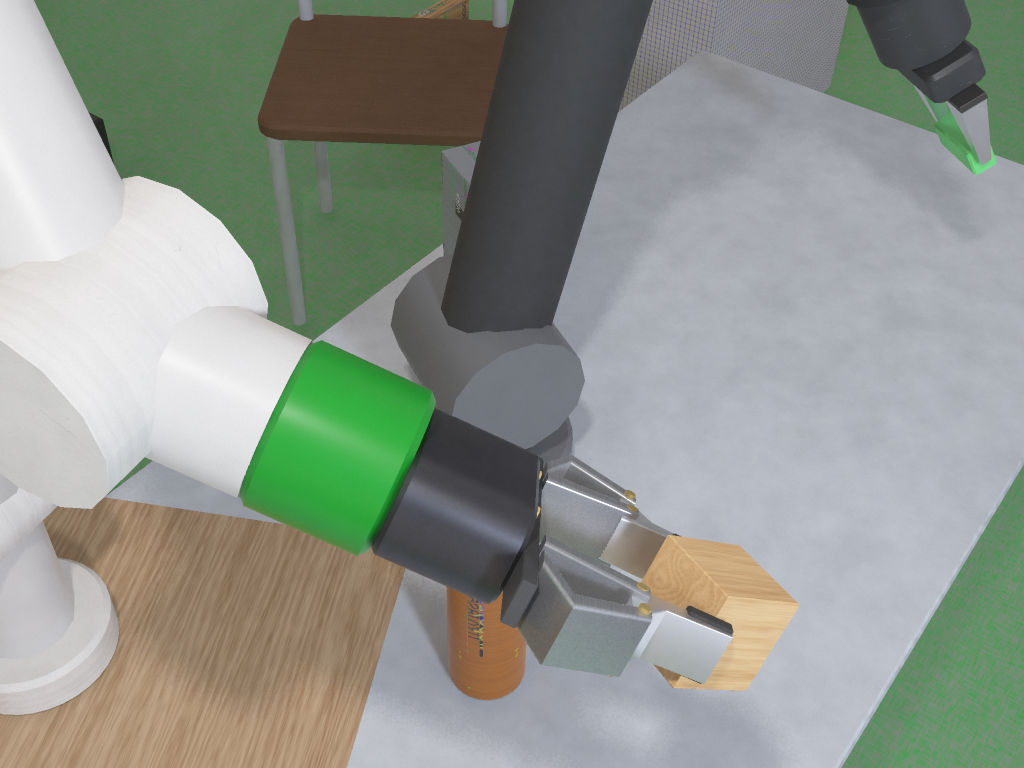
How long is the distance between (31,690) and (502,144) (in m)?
0.468

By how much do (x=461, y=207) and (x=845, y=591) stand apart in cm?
42.8

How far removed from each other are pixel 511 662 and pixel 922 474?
1.305ft

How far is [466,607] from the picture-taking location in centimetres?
74.1

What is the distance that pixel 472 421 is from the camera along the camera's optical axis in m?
0.847

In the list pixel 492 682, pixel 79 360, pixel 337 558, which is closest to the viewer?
pixel 79 360

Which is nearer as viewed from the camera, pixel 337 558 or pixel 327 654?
pixel 327 654

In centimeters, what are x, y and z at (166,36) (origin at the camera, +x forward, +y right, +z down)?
(322.0, -93.2, -93.8)

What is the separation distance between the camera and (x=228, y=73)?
121.49 inches

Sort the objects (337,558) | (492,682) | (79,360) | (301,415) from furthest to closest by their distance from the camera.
(337,558), (492,682), (301,415), (79,360)

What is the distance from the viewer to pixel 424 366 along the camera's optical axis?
865 mm

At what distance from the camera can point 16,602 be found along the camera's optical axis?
75.4 centimetres

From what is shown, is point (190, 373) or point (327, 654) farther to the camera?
point (327, 654)

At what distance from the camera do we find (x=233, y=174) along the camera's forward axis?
2.758 meters

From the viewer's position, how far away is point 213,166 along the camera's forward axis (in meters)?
2.779

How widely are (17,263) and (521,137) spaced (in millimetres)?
399

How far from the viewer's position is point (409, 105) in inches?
83.42

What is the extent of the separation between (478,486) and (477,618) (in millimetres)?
343

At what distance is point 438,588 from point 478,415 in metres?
0.137

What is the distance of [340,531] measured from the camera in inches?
16.70

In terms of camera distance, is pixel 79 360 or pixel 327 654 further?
pixel 327 654

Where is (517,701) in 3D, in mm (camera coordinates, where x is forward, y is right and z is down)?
(814, 4, 217)

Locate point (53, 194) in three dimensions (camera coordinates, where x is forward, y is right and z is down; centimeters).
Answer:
(40.6, -15.6, -6.5)
